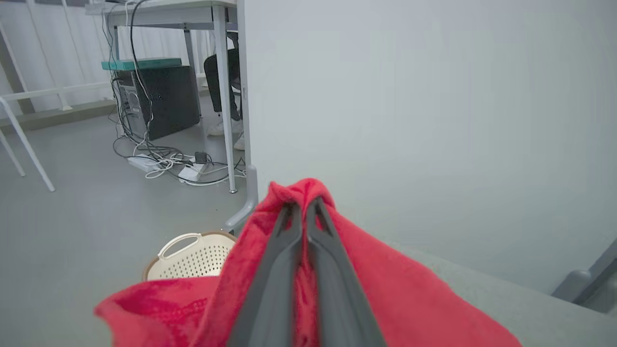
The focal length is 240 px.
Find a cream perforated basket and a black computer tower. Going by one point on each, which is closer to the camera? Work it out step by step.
Cream perforated basket: pixel (195, 261), depth ≈ 68.2 cm
Black computer tower: pixel (170, 83), depth ≈ 165.1 cm
Comparison: 68.2 < 165.1
Answer: cream perforated basket
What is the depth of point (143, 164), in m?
1.365
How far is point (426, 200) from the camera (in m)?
0.621
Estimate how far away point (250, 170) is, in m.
0.867
